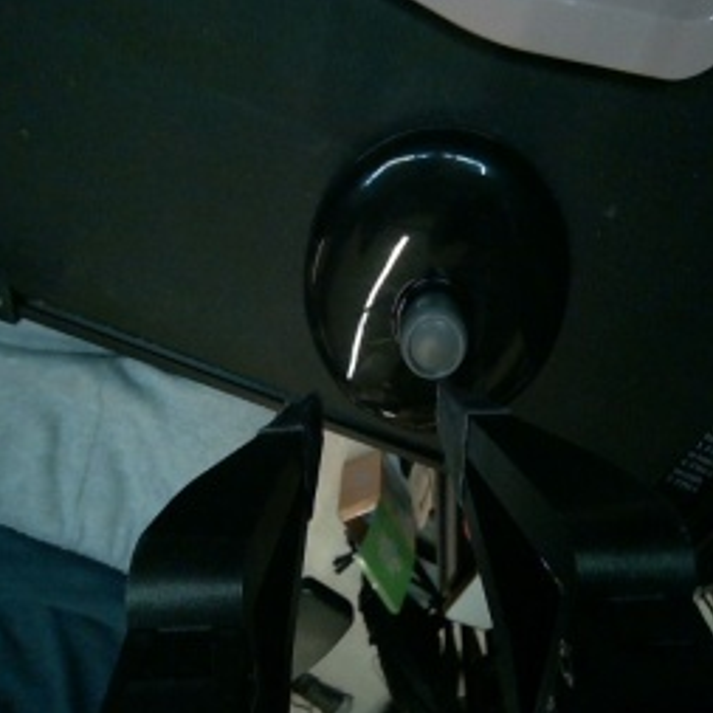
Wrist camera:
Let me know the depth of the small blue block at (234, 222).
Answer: No small blue block in view, so I can't say.
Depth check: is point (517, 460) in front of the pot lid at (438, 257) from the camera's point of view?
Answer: yes
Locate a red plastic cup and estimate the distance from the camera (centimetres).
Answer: I can't spot any red plastic cup.
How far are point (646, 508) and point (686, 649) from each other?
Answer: 1.6 centimetres
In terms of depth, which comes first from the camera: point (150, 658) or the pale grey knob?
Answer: point (150, 658)
